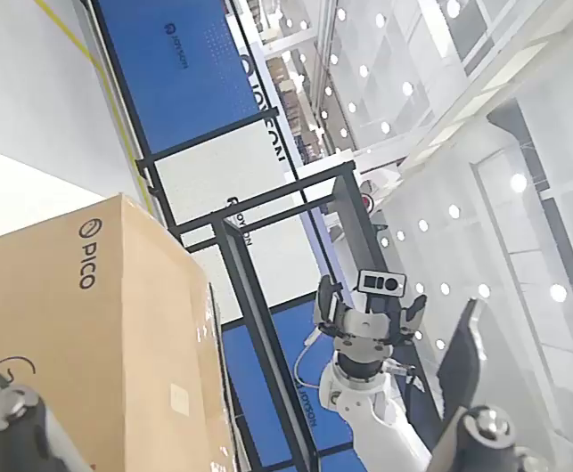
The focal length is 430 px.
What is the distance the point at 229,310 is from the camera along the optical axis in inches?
123.67

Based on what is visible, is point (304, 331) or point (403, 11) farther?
point (403, 11)

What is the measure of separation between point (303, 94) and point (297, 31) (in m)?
0.742

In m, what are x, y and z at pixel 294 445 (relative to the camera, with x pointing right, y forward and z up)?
(0.022, 1.010, -0.519)

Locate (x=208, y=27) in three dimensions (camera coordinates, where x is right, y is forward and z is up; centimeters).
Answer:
(-58.0, 326.0, 153.4)

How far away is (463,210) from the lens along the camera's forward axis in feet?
19.640

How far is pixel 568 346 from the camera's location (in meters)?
5.017

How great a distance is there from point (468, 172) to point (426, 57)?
62.25 inches

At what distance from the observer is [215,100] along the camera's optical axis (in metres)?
3.198

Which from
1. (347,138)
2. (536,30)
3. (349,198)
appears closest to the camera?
(349,198)

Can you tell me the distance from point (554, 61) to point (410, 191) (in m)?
2.480

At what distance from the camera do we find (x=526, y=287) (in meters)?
5.348

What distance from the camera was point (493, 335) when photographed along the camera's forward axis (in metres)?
0.109

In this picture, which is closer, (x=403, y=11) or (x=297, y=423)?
(x=297, y=423)

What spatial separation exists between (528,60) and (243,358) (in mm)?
4282

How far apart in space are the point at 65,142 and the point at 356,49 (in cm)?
471.4

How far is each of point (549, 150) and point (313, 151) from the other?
2.651 metres

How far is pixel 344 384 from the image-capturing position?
581 millimetres

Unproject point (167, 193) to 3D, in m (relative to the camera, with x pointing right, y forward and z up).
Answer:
(-0.872, 3.142, 0.311)

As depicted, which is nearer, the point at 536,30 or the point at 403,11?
the point at 536,30

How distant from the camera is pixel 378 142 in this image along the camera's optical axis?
6.046 m

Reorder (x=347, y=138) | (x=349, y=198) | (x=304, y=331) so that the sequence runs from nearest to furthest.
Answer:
(x=349, y=198) < (x=304, y=331) < (x=347, y=138)

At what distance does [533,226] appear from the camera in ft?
16.707
